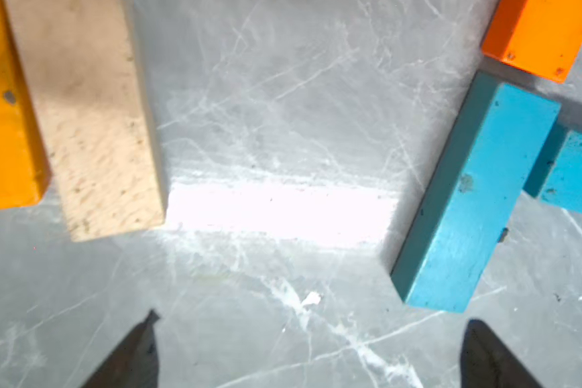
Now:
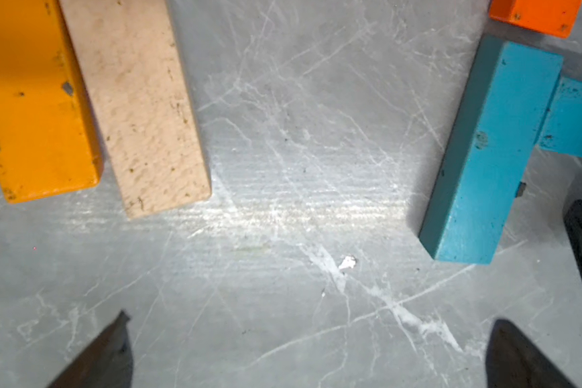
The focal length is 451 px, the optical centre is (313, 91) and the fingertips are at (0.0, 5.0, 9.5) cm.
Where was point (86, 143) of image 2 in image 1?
[28, 158]
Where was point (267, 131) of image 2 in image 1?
[233, 155]
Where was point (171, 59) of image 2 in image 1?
[127, 74]
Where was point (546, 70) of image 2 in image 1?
[541, 116]
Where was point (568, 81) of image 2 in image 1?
[573, 133]
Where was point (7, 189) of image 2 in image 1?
out of view
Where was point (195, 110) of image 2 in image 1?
[153, 129]
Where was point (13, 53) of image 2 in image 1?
out of view
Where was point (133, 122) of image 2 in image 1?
[81, 139]
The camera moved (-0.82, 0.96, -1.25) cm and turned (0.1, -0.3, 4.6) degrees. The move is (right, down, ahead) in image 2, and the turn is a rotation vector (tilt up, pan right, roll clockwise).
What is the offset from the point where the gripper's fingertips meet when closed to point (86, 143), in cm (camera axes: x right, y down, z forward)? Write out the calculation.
In image 1: (28, 158)
Lens distortion: small
With the camera's turn undone = (28, 158) rotated by (-0.1, 0.3, -4.6) degrees = (37, 181)
Parallax in x = 37 - 86 = -49 px
Pixels from centre = 37 - 313 = -276 px
Depth = (focal length * move right - pixels from centre * move ahead) / parallax = (451 * (-0.82) - (-276) * (-1.25)) / (-49) = (-369.82 - 345) / (-49) = -714.82 / (-49) = 14.6 cm
Right of the camera = (x - centre x) * depth / focal length = (86 - 313) * 14.6 / 451 = -7.3 cm
Down from the camera = (y - centre y) * depth / focal length = (143 - 91) * 14.6 / 451 = 1.7 cm
Offset = (right, down, depth) - fingertips = (-7.3, 1.7, 14.6) - (0.0, 5.0, 9.5) = (-7.3, -3.3, 5.1) cm
Would the fingertips close on that exact spot? no
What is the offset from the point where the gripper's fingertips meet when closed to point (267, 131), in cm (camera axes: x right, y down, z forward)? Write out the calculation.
In image 1: (233, 155)
Lens distortion: small
With the camera's turn undone = (233, 155) rotated by (-0.1, 0.3, -4.6) degrees = (241, 162)
Parallax in y = 162 - 131 = 31 px
Pixels from centre = 162 - 91 = 71 px
Depth = (focal length * move down - pixels from centre * move ahead) / parallax = (451 * 0.96 - 71 * (-1.25)) / 31 = (432.96 - (-88.75)) / 31 = 521.71 / 31 = 16.8 cm
Right of the camera = (x - centre x) * depth / focal length = (267 - 313) * 16.8 / 451 = -1.7 cm
Down from the camera = (y - centre y) * depth / focal length = (131 - 91) * 16.8 / 451 = 1.5 cm
Offset = (right, down, depth) - fingertips = (-1.7, 1.5, 16.8) - (0.0, 5.0, 9.5) = (-1.7, -3.5, 7.3) cm
Would the fingertips close on that exact spot? no
